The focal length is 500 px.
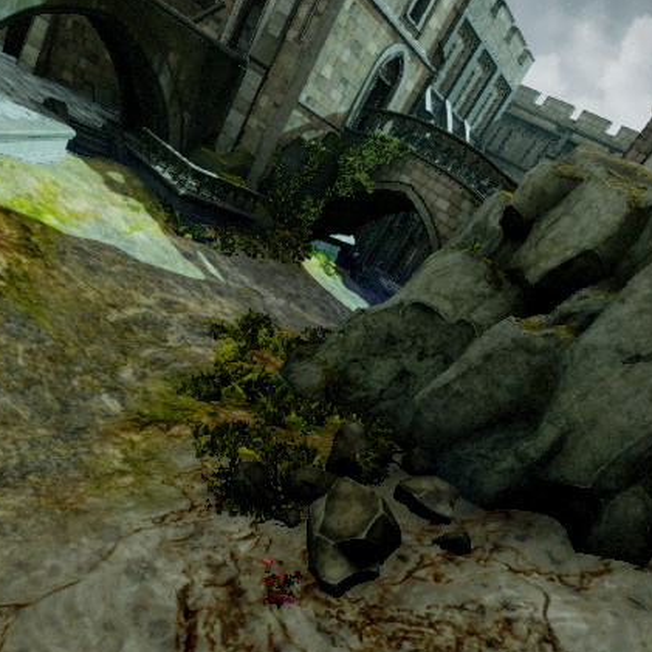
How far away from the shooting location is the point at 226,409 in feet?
29.1

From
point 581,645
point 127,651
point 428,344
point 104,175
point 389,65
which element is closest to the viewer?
point 127,651

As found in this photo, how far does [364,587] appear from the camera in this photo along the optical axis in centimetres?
513

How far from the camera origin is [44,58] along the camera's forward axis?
23.5 meters

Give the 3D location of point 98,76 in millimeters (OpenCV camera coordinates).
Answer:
(-11409, -12205, 25834)

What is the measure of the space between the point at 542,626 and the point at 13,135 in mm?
16226

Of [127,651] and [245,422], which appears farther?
[245,422]

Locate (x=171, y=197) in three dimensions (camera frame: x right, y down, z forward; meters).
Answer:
(-5.82, -4.67, 18.92)

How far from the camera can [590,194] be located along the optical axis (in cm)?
860

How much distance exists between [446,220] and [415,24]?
9.88 m

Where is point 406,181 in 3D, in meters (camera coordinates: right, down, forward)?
(3.38, -6.02, 22.49)

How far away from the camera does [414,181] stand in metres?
22.3

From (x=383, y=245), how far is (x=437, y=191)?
12812 mm

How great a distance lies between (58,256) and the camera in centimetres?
1119

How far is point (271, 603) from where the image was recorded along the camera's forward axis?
4.78 meters

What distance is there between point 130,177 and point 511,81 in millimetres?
28281

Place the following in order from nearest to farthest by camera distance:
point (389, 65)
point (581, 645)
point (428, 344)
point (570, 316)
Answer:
point (581, 645)
point (570, 316)
point (428, 344)
point (389, 65)

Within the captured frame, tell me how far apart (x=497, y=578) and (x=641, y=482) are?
190 cm

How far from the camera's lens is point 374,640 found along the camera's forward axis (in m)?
4.55

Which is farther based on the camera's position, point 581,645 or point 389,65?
point 389,65

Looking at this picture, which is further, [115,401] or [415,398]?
[115,401]

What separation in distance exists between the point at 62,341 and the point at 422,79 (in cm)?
2328

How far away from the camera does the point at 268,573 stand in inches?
198
